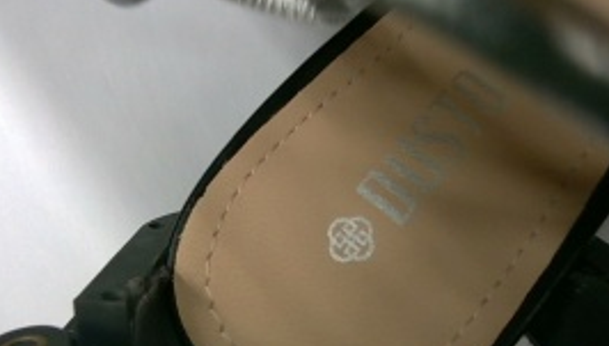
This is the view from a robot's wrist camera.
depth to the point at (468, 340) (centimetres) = 7.2
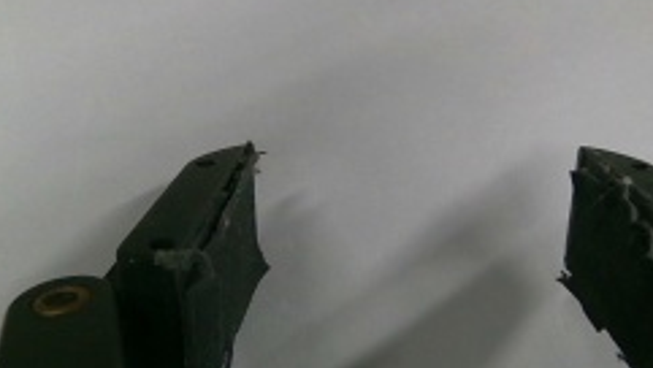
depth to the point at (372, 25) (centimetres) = 13.5
